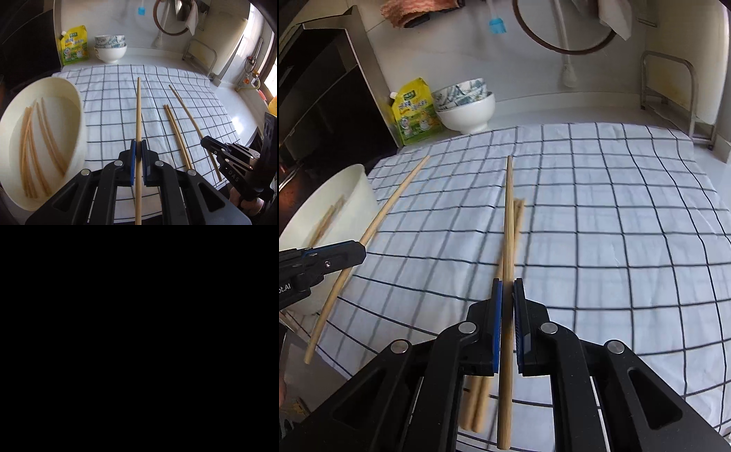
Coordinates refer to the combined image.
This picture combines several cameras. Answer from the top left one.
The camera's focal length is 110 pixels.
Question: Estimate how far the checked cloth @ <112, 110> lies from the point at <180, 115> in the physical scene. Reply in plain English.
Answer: From the point at <180, 115> to the checked cloth @ <112, 110> it is 178 millimeters.

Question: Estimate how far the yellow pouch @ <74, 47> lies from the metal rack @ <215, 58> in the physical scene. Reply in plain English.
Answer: From the metal rack @ <215, 58> to the yellow pouch @ <74, 47> it is 634 millimeters.

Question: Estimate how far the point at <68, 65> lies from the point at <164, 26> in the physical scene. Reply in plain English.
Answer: From the point at <164, 26> to the point at <68, 65> it is 486 millimeters.

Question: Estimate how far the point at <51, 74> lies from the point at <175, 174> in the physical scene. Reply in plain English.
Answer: From the point at <175, 174> to the point at <51, 74> it is 523 millimeters.

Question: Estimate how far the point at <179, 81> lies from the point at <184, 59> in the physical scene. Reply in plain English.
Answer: From the point at <184, 59> to the point at <179, 81> it is 298 millimeters.

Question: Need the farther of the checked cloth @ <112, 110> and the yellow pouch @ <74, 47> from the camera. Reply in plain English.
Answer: Of the two, the checked cloth @ <112, 110> and the yellow pouch @ <74, 47>, the farther is the yellow pouch.

